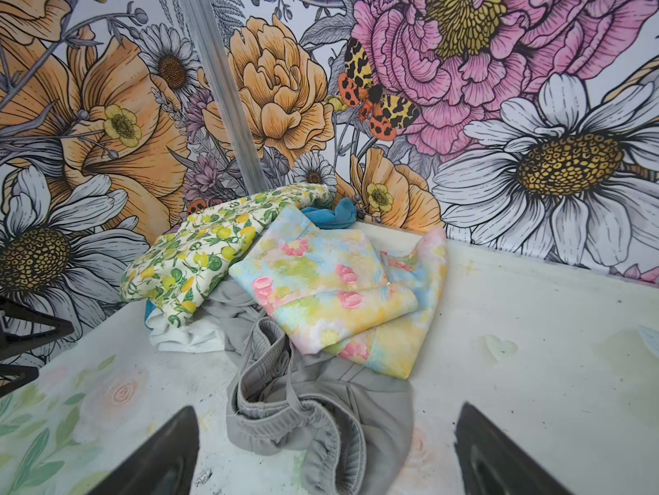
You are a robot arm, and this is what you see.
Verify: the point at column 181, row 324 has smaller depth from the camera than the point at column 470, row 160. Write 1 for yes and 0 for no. 1
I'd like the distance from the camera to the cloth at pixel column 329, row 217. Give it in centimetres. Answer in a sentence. The picture puts the cloth at pixel column 329, row 217 at a depth of 47.8 cm.
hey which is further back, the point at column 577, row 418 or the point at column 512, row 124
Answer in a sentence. Of the point at column 577, row 418 and the point at column 512, row 124, the one farther from the camera is the point at column 512, row 124.
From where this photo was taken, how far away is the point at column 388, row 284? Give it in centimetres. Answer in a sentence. The range from the camera to the point at column 388, row 284 is 34.5 cm.
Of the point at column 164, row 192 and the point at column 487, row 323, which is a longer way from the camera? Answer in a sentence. As for the point at column 164, row 192 and the point at column 487, row 323, the farther away is the point at column 164, row 192.
